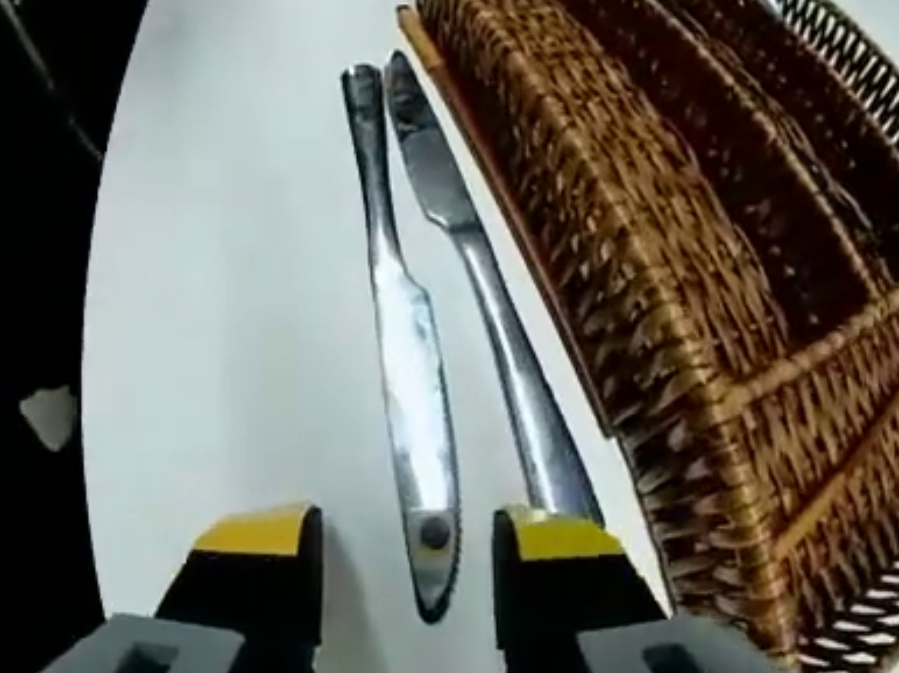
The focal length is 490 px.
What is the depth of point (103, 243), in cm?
19.3
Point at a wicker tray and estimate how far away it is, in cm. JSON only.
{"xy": [774, 259], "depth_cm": 14.4}
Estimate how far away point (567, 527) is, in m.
0.09
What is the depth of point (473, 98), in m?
0.19
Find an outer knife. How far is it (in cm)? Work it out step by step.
Position in the image: (415, 404)
Edge pixels: (381, 346), (436, 338)
Size in pixels = √((436 − 381)² + (346 − 338)²) = 56 px
Real size ≈ 1.8 cm
Distance from the camera = focal length × real size ÷ size in pixels = 490 × 1.8 ÷ 56 = 15.8 cm
